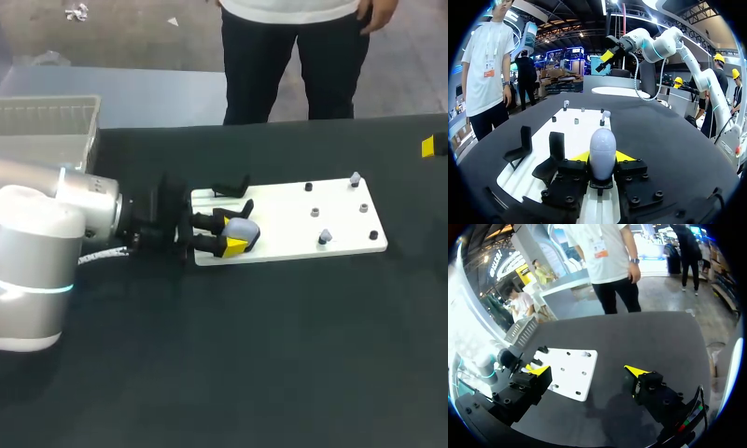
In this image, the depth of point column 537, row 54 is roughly 460.5 cm.
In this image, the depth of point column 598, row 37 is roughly 478.1 cm.
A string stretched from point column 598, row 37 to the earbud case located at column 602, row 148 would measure 674.6 cm.
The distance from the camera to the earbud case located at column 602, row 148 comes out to 7.5 cm.
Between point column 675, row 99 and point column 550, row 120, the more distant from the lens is point column 675, row 99.
